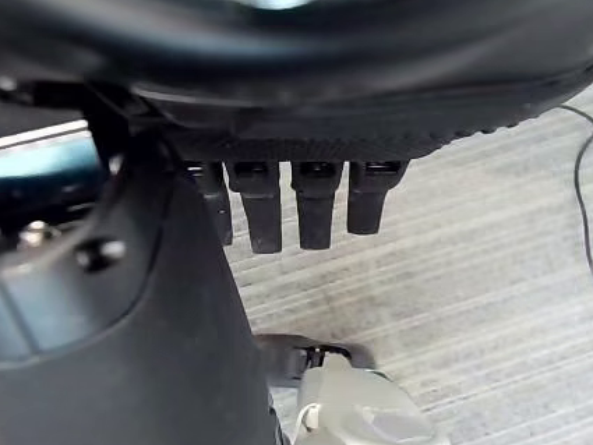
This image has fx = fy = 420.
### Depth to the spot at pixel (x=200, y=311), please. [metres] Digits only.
0.070

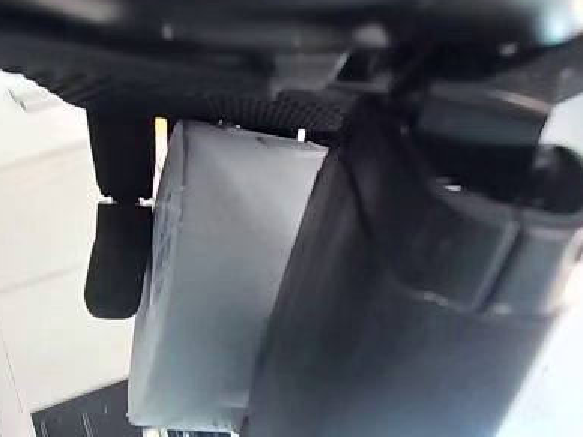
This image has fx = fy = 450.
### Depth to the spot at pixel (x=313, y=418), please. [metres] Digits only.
0.061

